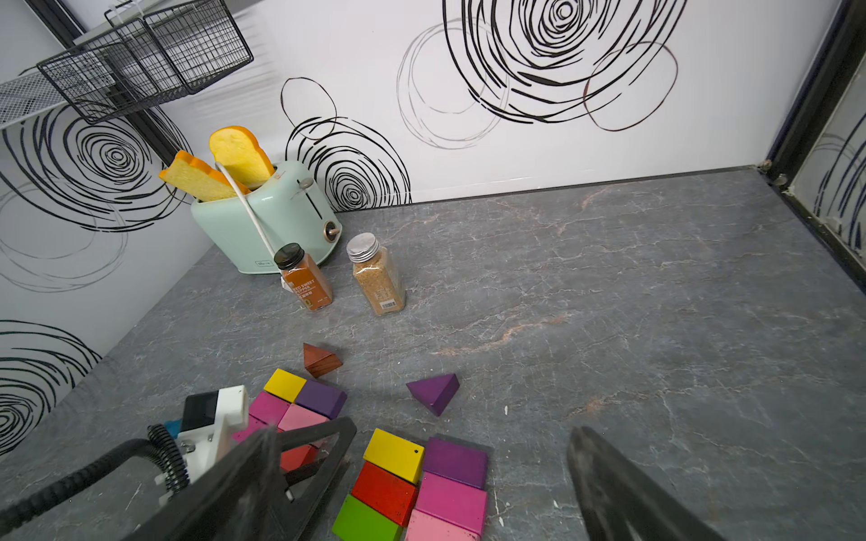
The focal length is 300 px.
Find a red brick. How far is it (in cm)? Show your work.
Pixel: (384, 492)
Edges: (357, 480), (412, 508)
Span in the image = √((412 - 357)² + (508 - 480)²) = 62 px
Physical span ≈ 6.1 cm
Distance from the camera = focal length · physical span / span in the image = 300 · 6.1 / 62 = 29.5 cm
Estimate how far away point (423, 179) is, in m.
0.658
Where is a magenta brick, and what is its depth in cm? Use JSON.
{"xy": [450, 500], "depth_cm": 27.1}
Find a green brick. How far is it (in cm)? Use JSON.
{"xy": [365, 523], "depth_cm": 27.8}
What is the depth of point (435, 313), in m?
0.437
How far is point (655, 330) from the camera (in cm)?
33.5
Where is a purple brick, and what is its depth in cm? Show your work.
Pixel: (456, 461)
Edges: (425, 453), (487, 471)
Span in the image = √((487 - 425)² + (471 - 453)²) = 65 px
Physical span ≈ 6.1 cm
Distance from the camera = focal length · physical span / span in the image = 300 · 6.1 / 65 = 28.2 cm
